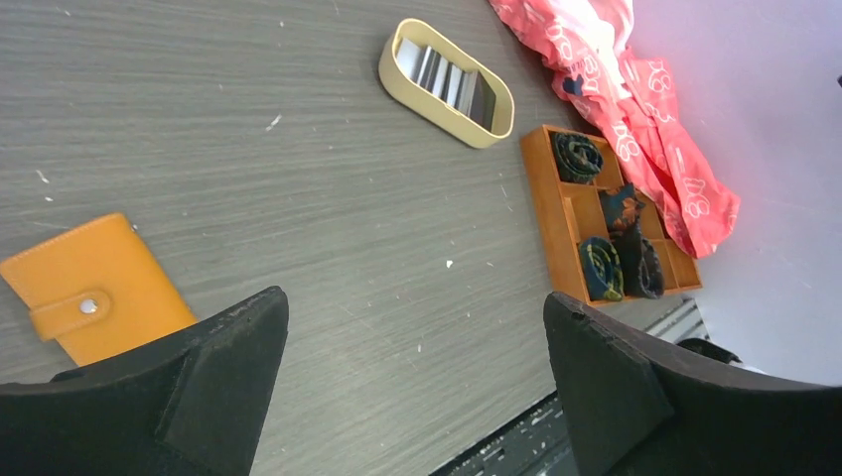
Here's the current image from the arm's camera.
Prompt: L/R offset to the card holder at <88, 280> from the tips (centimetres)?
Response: Left by 22 centimetres.

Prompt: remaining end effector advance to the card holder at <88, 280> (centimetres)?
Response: About 8 centimetres.

